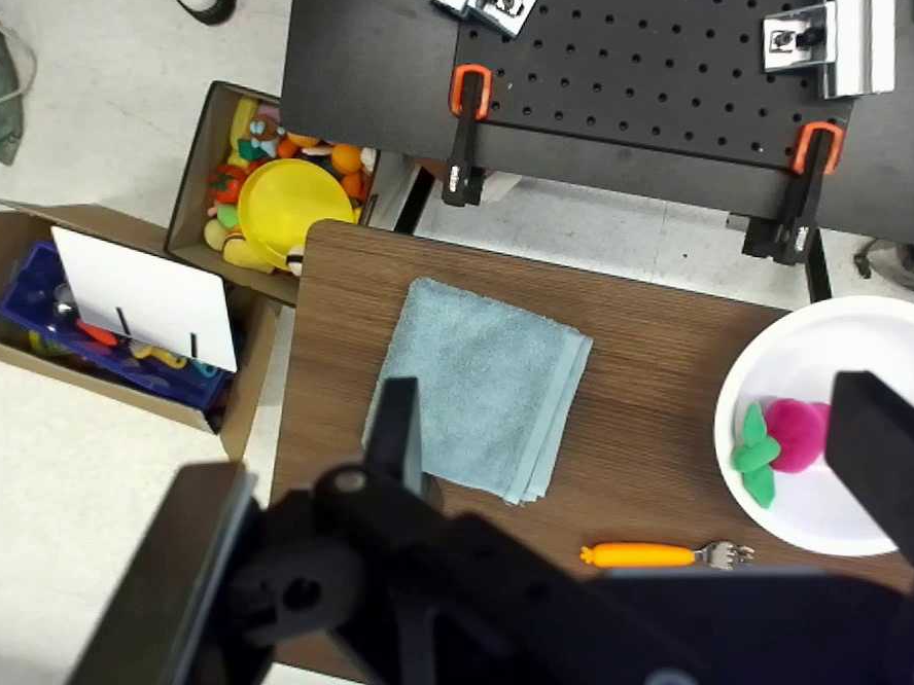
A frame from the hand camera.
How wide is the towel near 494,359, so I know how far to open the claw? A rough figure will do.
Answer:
17 centimeters
